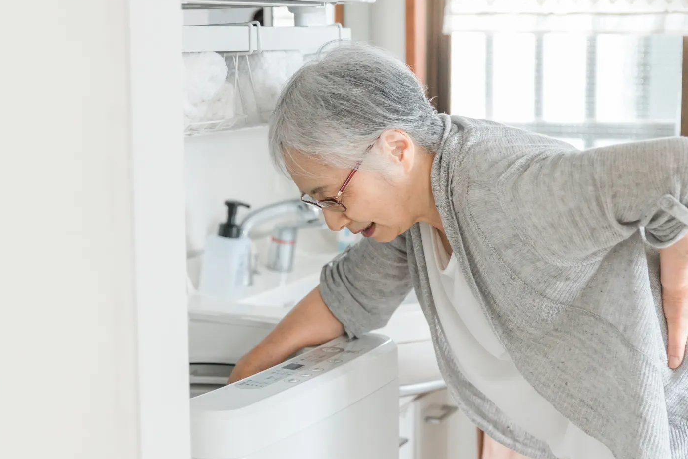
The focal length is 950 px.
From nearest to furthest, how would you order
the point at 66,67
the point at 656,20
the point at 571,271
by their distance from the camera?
the point at 66,67 < the point at 571,271 < the point at 656,20

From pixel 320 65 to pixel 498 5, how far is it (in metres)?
1.28

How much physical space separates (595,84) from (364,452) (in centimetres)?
146

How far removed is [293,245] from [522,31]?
2.67ft

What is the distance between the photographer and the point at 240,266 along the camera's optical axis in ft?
6.45

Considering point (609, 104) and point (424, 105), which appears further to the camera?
point (609, 104)

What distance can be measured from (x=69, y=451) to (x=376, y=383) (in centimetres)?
57

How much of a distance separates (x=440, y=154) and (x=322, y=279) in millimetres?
352

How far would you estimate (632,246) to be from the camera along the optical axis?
3.83 feet

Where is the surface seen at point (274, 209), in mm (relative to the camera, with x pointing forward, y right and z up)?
(2081, -152, 43)

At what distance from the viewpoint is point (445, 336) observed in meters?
1.41

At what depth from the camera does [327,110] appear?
121cm

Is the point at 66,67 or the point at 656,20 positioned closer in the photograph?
the point at 66,67

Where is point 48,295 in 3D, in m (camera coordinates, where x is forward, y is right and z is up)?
(0.87, -0.27, -0.06)

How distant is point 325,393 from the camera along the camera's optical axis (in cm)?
123

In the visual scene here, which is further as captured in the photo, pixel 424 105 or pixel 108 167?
pixel 424 105

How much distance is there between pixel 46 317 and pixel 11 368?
0.22 feet

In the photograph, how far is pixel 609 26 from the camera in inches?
90.2

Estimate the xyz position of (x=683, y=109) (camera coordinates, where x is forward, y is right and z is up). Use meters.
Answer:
(2.38, 0.85, 0.30)

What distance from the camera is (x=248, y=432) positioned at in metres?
1.10

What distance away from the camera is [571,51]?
2.48 meters

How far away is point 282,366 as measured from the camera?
4.26 ft

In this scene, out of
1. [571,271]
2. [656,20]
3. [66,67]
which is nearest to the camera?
[66,67]
